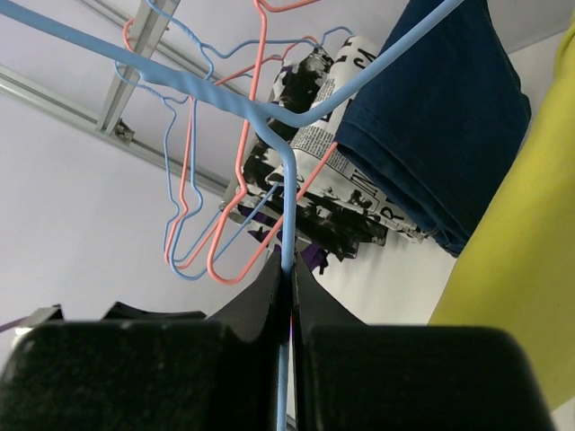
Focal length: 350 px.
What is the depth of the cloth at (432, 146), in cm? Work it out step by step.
Actual size ≈ 19.5 cm
Edge pixels: (387, 195), (510, 65)
Apparent size = √((510 − 387)² + (195 − 65)²) = 179 px
Distance from the camera = focal length × actual size ÷ apparent size = 350 × 19.5 ÷ 179 = 38.1 cm
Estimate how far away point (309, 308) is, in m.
0.09
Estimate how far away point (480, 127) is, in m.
0.38
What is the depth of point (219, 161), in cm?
94.4
